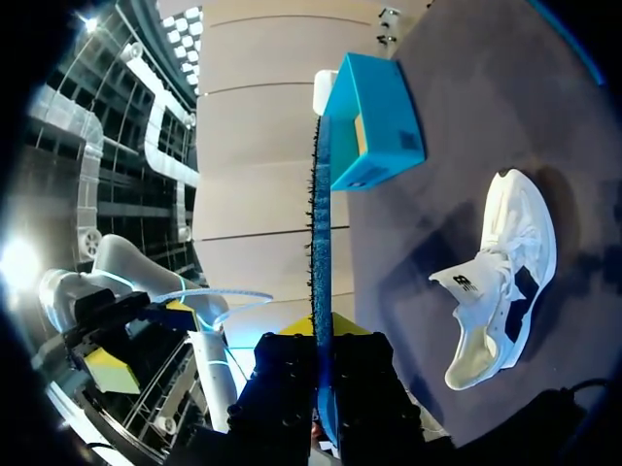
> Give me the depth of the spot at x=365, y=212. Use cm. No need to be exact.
Around 75 centimeters
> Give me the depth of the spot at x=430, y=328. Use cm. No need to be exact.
Around 40 centimeters
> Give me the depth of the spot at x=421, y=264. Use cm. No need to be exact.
Around 44 centimeters
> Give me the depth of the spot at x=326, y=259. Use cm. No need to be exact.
Around 8 centimeters
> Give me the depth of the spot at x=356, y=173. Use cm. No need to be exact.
Around 48 centimeters
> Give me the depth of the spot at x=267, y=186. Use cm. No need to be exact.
Around 169 centimeters
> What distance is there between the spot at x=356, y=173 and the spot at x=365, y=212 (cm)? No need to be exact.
Around 28 centimeters
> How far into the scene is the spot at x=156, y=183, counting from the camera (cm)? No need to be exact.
Around 377 centimeters
